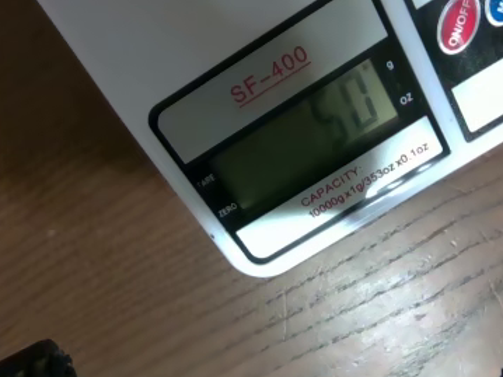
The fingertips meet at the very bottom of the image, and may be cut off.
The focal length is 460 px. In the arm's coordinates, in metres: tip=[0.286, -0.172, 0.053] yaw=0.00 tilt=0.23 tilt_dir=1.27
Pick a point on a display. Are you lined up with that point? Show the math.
Display: at (292, 150)
Spot straight below the gripper: (275, 284)
Error right in the image ≈ 0.004 m
Error up in the image ≈ 0.042 m
Image right, in the arm's axes = (cos(yaw), sin(yaw)) = (cos(0.00), sin(0.00)) = (1.000, 0.000)
Image up, in the arm's axes = (-sin(yaw), cos(yaw)) = (0.000, 1.000)
Move = error right × image right + error up × image up = 0.004 × (1.000, 0.000) + 0.042 × (0.000, 1.000) = (0.004, 0.042) m
Target = tip + move = (0.286, -0.172) + (0.004, 0.042) = (0.290, -0.130) m
Distance to move = √(0.004² + 0.042²) = 0.042 m
Lined up (within 0.02 m)? 0.042 ≥ 0.02, so no
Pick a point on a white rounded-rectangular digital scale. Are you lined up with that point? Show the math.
White rounded-rectangular digital scale: at (310, 80)
Spot straight below the gripper: (275, 284)
Error right in the image ≈ 0.009 m
Error up in the image ≈ 0.061 m
Image right, in the arm's axes = (cos(yaw), sin(yaw)) = (cos(0.00), sin(0.00)) = (1.000, 0.000)
Image up, in the arm's axes = (-sin(yaw), cos(yaw)) = (0.000, 1.000)
Move = error right × image right + error up × image up = 0.009 × (1.000, 0.000) + 0.061 × (0.000, 1.000) = (0.009, 0.061) m
Target = tip + move = (0.286, -0.172) + (0.009, 0.061) = (0.295, -0.111) m
Distance to move = √(0.009² + 0.061²) = 0.062 m
Lined up (within 0.02 m)? 0.062 ≥ 0.02, so no
